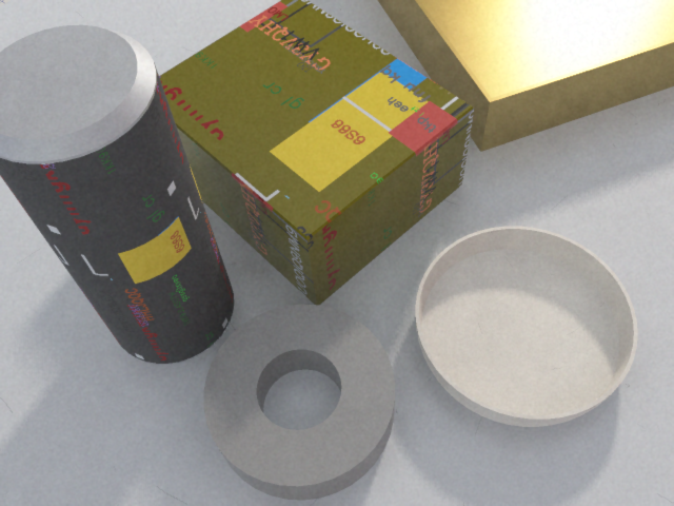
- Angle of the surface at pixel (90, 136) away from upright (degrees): 45
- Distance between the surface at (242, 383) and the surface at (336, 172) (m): 0.089
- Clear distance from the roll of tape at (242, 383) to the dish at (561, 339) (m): 0.015
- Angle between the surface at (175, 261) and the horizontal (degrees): 90
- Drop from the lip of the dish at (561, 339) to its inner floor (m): 0.013
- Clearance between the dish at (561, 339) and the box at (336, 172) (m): 0.025
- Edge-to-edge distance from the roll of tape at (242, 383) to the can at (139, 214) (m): 0.010
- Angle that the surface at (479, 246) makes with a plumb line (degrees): 10
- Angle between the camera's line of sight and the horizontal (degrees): 56
